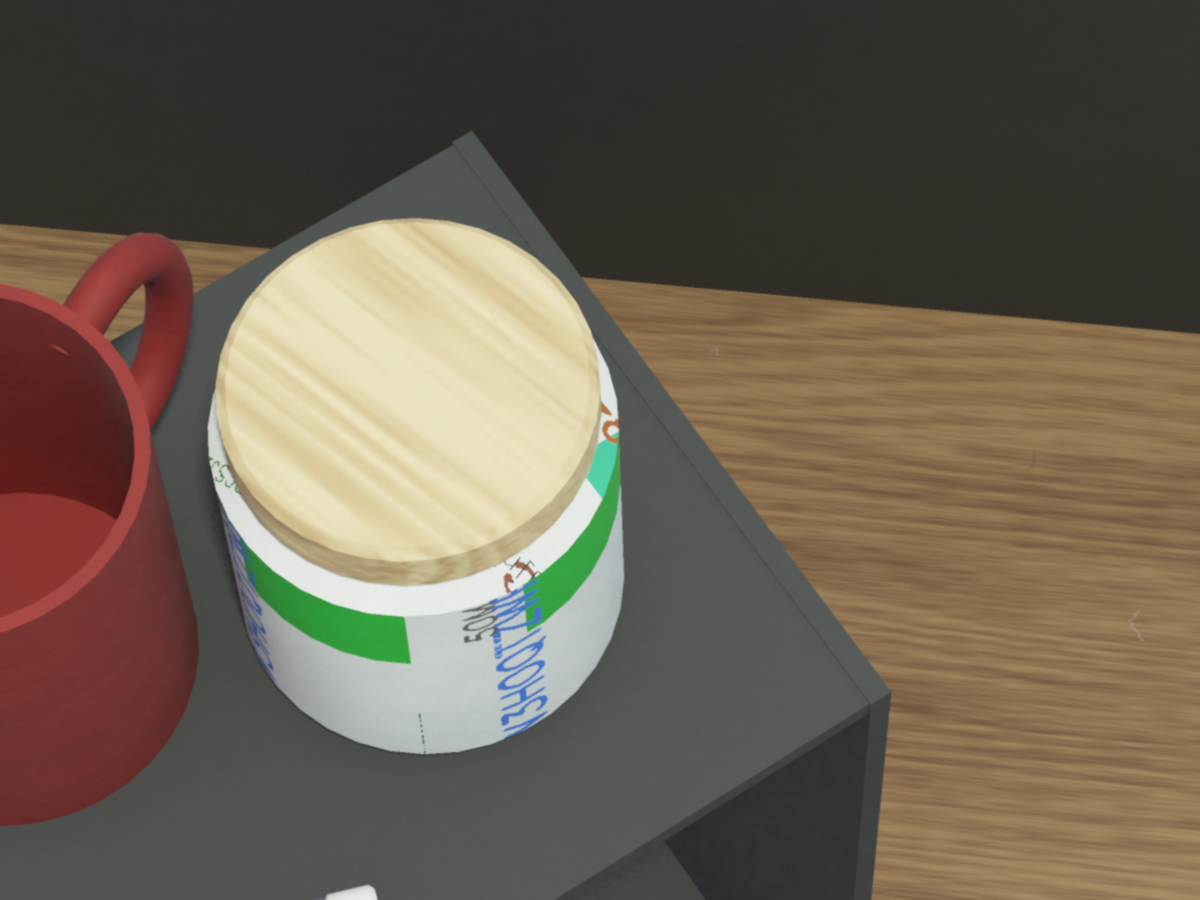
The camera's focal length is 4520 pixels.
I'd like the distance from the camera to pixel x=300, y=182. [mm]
about 1239 millimetres

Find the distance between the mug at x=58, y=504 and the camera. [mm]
about 955 millimetres

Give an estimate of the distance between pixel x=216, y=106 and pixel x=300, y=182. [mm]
about 42 millimetres

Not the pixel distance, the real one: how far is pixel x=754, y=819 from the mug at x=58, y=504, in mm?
about 213 millimetres

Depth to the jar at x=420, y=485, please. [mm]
about 855 millimetres

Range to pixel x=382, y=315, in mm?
about 871 millimetres

